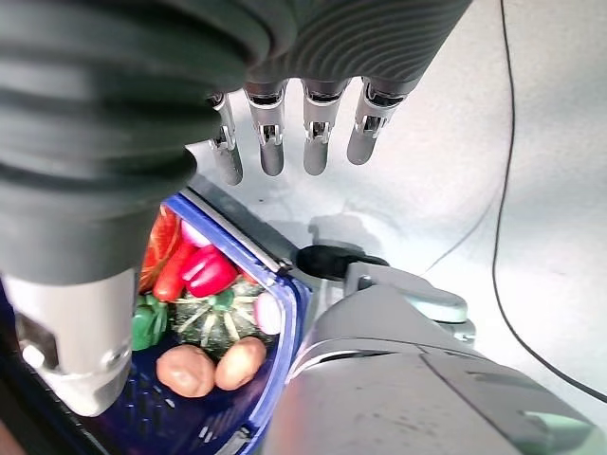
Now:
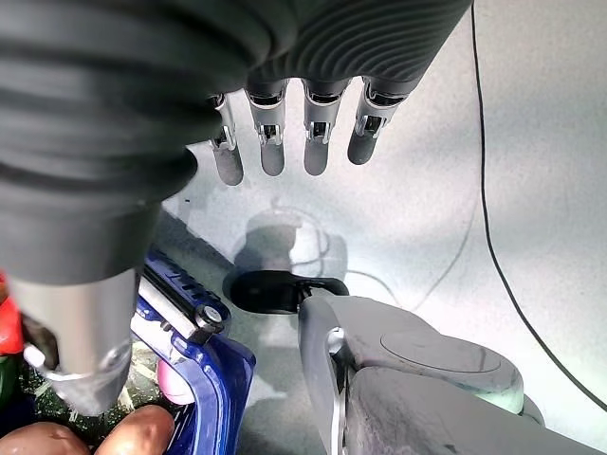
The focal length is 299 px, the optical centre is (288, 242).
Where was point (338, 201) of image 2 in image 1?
[380, 190]
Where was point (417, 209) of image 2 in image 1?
[454, 191]
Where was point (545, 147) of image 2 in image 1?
[584, 123]
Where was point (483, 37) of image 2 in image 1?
[513, 26]
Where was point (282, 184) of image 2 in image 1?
[331, 180]
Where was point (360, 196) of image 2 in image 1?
[400, 184]
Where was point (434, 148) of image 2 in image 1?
[468, 135]
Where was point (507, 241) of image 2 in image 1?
[545, 215]
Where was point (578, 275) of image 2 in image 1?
out of view
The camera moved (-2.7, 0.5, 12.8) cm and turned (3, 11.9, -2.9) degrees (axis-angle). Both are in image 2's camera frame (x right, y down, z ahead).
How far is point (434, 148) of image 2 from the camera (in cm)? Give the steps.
Same point in image 1: (468, 135)
Lens distortion: small
Corrected for the turn = (468, 135) rotated by (-3, -11.9, 2.9) degrees = (394, 168)
Parallax in x = 394 − 434 = -40 px
Pixels from centre = 394 − 288 = 106 px
Depth = (focal length × move right − pixels from centre × move ahead) / parallax = (299 × (-2.7) − 106 × 12.8) / (-40) = (-807.3 − 1356.8) / (-40) = -2164.1 / (-40) = 54.1 cm
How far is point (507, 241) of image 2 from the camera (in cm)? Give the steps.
Same point in image 1: (545, 215)
Lens distortion: small
Corrected for the turn = (545, 215) rotated by (-3, -11.9, 2.9) degrees = (452, 243)
Parallax in x = 452 − 507 = -55 px
Pixels from centre = 452 − 288 = 164 px
Depth = (focal length × move right − pixels from centre × move ahead) / parallax = (299 × (-2.7) − 164 × 12.8) / (-55) = (-807.3 − 2099.2) / (-55) = -2906.5 / (-55) = 52.8 cm
